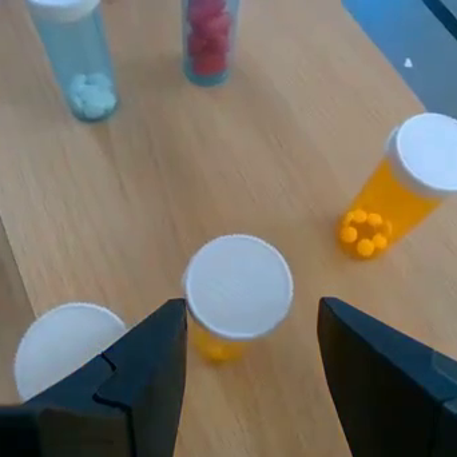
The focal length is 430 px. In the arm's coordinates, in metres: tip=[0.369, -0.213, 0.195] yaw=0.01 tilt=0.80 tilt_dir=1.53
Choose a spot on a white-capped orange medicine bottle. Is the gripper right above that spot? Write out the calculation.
White-capped orange medicine bottle: pixel (237, 297)
Spot straight below the gripper: (260, 314)
Offset right in the image ≈ -0.007 m
Offset up in the image ≈ 0.002 m
Image right, in the arm's axes = (cos(yaw), sin(yaw)) = (cos(0.01), sin(0.01)) = (1.000, 0.010)
Image up, in the arm's axes = (-sin(yaw), cos(yaw)) = (-0.010, 1.000)
Move = offset right × image right + offset up × image up = -0.007 × (1.000, 0.010) + 0.002 × (-0.010, 1.000) = (-0.007, 0.002) m
New position = tip + move = (0.369, -0.213) + (-0.007, 0.002) = (0.362, -0.211) m
Length of the move = √((-0.007)² + 0.002²) = 0.007 m
Lined up (within 0.02 m)? 0.007 < 0.02, so yes
